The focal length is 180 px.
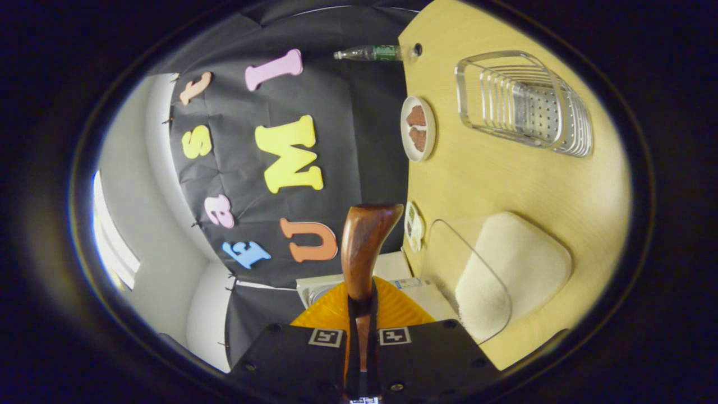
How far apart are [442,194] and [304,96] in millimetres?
652

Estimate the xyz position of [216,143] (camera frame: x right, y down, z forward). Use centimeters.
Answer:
(-77.1, -37.2, 67.1)

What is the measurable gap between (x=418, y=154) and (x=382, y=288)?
0.47 m

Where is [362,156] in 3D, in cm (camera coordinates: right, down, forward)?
(0.9, -22.6, 70.9)

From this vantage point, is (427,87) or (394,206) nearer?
(394,206)

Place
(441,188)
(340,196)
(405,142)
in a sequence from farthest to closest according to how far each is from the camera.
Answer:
(340,196), (405,142), (441,188)

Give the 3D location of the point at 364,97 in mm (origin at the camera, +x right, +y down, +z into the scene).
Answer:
(14, -469, 576)

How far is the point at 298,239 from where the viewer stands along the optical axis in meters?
0.94

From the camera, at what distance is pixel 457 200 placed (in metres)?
0.35

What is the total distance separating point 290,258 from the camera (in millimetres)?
984

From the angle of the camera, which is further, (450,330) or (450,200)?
(450,200)

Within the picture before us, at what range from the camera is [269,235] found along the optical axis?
36.75 inches

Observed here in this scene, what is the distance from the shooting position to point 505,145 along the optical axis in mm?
170

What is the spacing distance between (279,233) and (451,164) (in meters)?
0.92

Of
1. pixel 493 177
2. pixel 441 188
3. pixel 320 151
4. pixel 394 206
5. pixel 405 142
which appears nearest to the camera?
pixel 394 206

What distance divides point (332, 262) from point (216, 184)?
0.87 metres

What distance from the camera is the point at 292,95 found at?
0.57m

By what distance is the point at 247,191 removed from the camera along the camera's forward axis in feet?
2.66

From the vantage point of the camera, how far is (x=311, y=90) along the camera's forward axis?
0.56 m

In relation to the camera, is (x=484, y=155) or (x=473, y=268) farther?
(x=473, y=268)

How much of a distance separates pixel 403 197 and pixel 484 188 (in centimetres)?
54.8

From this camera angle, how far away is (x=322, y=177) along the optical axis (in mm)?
771

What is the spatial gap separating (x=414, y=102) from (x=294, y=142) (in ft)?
1.69
